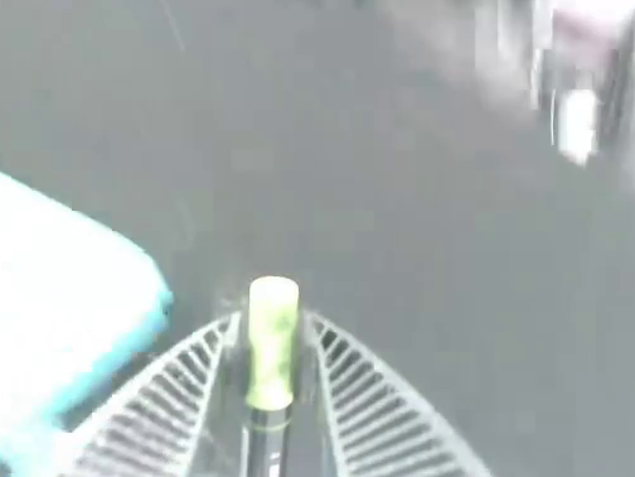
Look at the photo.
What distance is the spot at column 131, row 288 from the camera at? 29.6 cm.
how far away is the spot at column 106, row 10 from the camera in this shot 40.1 cm.
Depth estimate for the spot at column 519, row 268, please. 39.4 cm.
